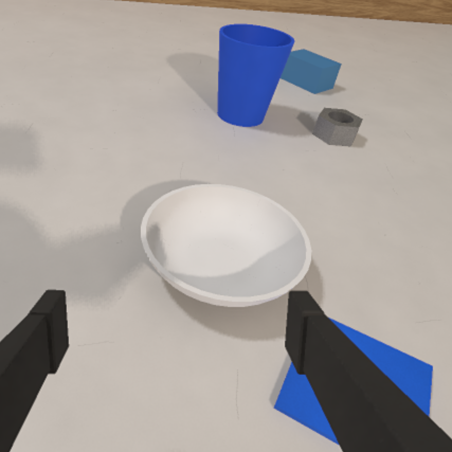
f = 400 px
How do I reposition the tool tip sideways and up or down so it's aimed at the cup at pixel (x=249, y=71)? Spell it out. Right six centimetres, up ten centimetres.
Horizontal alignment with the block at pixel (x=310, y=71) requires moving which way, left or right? Right.
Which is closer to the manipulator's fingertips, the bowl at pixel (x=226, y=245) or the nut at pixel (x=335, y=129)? The bowl.
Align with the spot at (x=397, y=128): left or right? Right.
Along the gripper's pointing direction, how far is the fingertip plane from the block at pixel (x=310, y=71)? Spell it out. Thirty-nine centimetres.
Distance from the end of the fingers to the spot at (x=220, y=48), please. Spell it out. Thirty-one centimetres.
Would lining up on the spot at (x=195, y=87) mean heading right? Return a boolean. True
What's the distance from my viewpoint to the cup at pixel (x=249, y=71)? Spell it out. Thirty-six centimetres.
